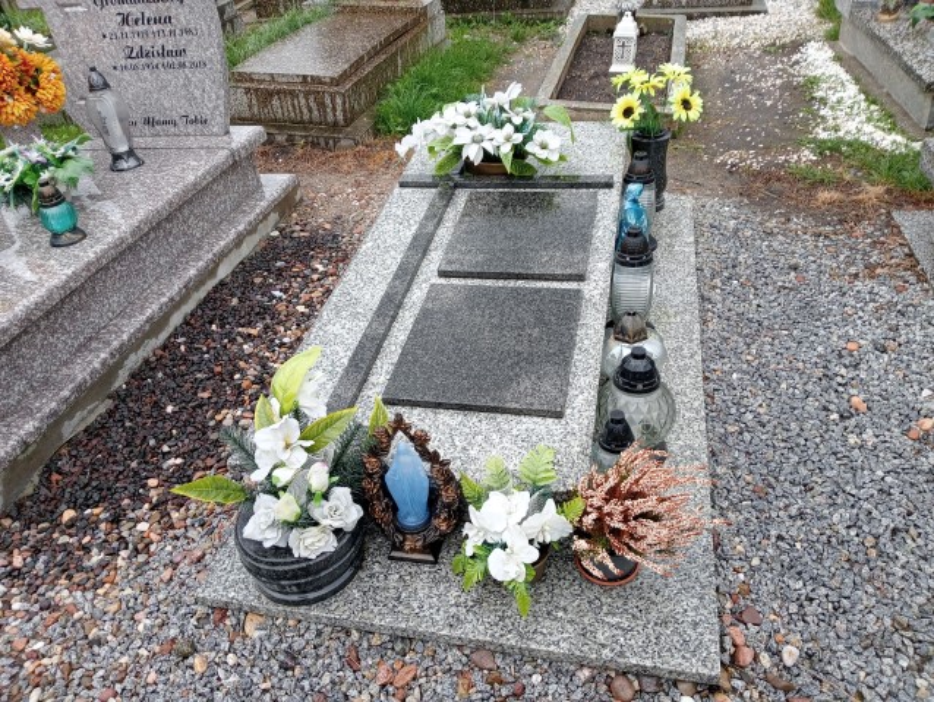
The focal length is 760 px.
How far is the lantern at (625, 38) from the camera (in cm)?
447.8
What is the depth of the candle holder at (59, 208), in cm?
224.6
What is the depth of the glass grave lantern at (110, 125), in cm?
272.0
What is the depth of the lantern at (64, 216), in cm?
224.6
